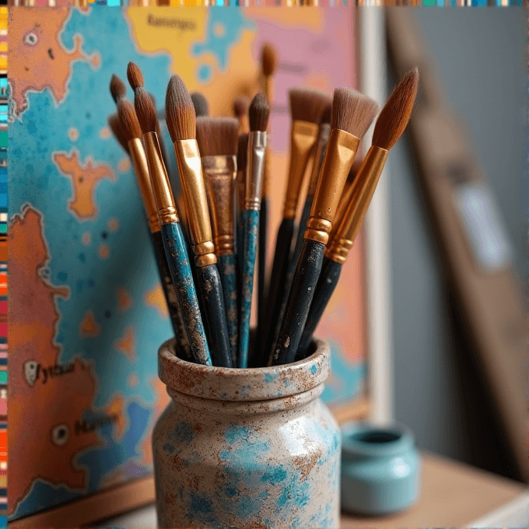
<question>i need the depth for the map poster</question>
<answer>50.4 centimetres</answer>
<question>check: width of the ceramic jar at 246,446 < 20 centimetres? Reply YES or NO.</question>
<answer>YES</answer>
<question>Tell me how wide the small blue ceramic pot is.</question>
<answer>5.3 centimetres</answer>
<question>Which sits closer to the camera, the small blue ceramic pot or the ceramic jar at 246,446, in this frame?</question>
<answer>the ceramic jar</answer>
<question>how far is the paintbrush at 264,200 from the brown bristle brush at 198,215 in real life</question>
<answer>5.9 centimetres</answer>
